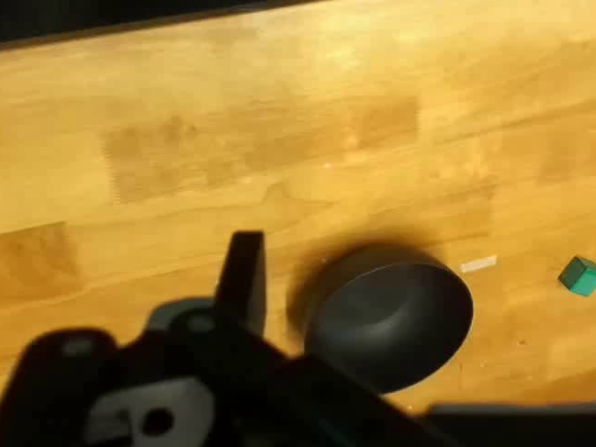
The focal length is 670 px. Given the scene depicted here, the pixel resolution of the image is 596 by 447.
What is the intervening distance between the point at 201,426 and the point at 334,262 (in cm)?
53.8

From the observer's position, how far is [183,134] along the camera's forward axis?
1.799ft

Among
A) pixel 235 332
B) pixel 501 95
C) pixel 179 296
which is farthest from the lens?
pixel 179 296

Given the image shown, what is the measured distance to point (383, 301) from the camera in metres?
0.69

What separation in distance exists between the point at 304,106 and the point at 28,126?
213mm

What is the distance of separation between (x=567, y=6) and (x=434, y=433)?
56.5 cm

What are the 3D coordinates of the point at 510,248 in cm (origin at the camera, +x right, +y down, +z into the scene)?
(22.0, 2.6, 68.8)

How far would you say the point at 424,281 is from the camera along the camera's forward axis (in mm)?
678

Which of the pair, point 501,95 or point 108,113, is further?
point 501,95

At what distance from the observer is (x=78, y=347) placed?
0.348ft

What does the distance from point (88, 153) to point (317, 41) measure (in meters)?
0.20

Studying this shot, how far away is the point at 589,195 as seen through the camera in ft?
2.21

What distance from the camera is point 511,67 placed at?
1.896 ft

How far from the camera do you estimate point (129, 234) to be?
1.929 feet

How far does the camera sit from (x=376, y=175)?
23.92 inches

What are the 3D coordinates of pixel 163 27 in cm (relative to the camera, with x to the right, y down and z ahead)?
(-9.9, -14.5, 50.1)

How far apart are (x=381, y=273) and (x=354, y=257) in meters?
0.05

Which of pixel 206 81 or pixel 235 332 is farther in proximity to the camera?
pixel 206 81

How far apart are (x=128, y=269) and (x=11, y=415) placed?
526 mm

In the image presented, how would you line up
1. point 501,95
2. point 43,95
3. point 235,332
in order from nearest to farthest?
point 235,332, point 43,95, point 501,95

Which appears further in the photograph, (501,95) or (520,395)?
(520,395)

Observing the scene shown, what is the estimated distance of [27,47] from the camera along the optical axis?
490 millimetres

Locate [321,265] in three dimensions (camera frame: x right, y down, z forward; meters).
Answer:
(0.023, 0.041, 0.651)
